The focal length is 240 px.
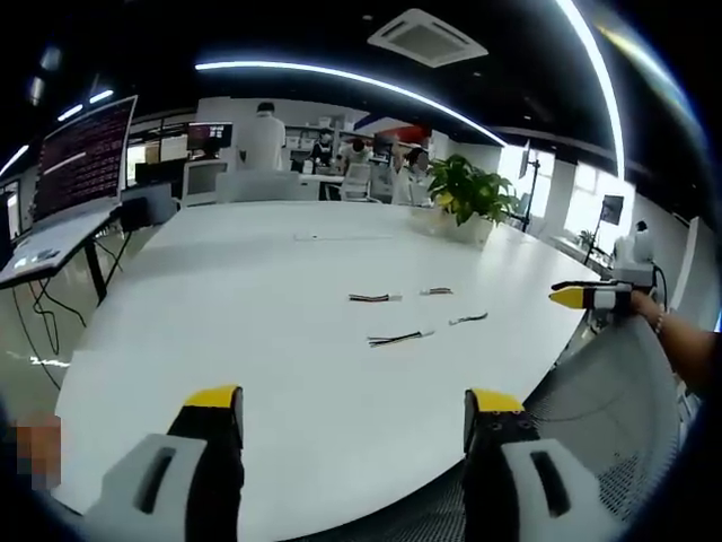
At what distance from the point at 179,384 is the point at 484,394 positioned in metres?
0.27

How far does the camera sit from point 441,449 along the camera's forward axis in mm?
167

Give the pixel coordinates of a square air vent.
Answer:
[426,37]

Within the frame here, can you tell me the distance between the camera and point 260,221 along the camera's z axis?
736mm

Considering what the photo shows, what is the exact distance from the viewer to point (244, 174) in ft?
3.41

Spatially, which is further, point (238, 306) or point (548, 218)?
point (548, 218)

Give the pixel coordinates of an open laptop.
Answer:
(68, 186)

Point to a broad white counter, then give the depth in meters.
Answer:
(271,305), 0.336 meters

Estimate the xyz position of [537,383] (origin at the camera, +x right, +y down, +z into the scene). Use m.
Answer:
(0.249, 0.144, 0.239)

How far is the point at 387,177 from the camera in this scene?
9.019 ft

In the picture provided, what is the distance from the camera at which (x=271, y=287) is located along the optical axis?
1.252 feet

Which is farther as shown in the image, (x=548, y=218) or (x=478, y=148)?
(x=478, y=148)

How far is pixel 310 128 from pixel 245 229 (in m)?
5.78

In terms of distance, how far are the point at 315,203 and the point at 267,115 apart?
1.95m

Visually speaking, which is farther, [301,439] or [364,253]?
[364,253]

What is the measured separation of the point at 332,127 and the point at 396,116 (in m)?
1.73

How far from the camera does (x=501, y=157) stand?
4.89 metres

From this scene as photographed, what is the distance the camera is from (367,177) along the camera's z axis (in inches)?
115.40

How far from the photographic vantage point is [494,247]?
0.87m

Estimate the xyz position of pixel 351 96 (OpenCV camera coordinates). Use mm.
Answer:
(-182, -4355, 4428)
